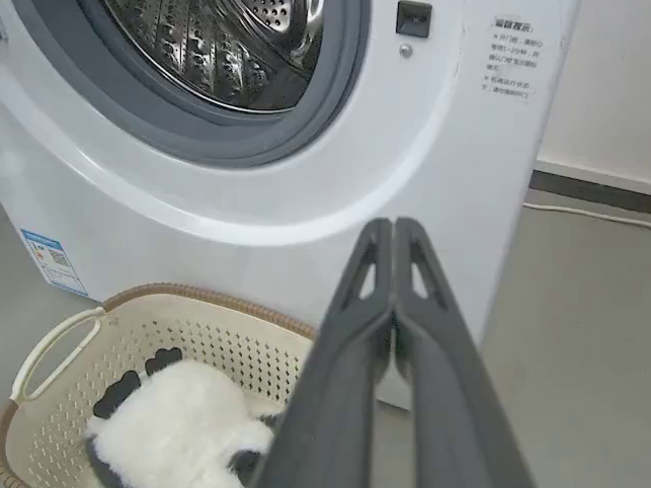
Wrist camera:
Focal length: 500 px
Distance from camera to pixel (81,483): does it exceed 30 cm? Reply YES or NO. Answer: YES
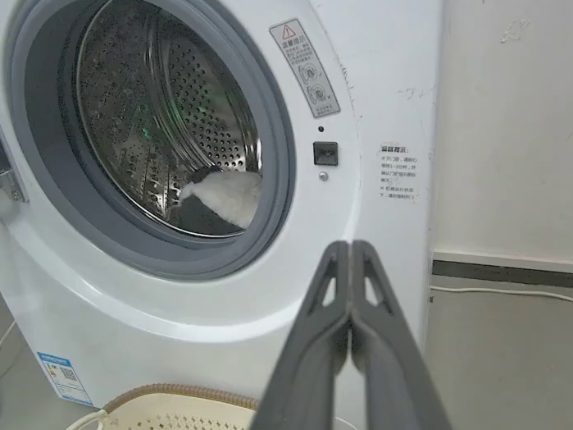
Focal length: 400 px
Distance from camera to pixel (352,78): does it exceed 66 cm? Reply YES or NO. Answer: NO
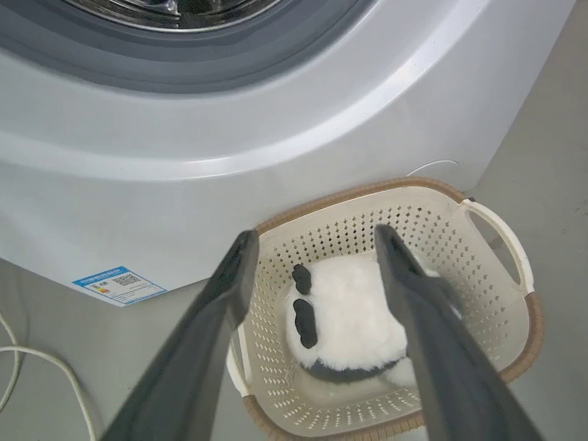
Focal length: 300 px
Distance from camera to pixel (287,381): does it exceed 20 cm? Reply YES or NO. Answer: YES
